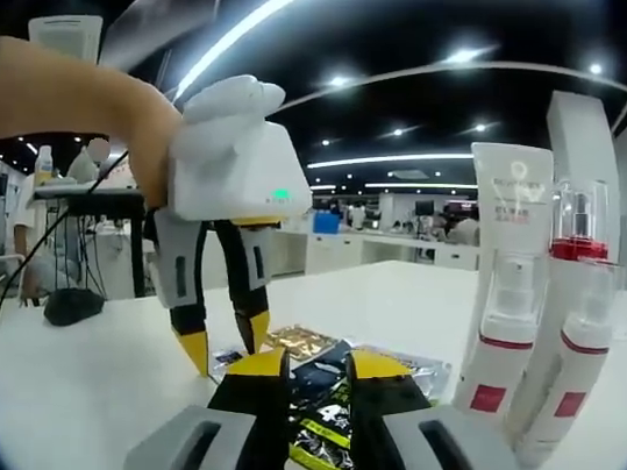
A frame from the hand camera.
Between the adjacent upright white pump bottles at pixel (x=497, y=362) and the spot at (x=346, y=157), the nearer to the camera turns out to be the adjacent upright white pump bottles at pixel (x=497, y=362).
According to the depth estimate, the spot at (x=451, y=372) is nineteen centimetres from the camera.
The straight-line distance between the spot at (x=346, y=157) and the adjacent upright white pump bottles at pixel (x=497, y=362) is four hundred ninety-eight centimetres.
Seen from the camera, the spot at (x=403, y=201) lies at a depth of four hundred sixty-nine centimetres.
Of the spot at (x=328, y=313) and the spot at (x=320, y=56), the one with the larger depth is the spot at (x=320, y=56).
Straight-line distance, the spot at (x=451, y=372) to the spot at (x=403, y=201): four hundred eighty-five centimetres.
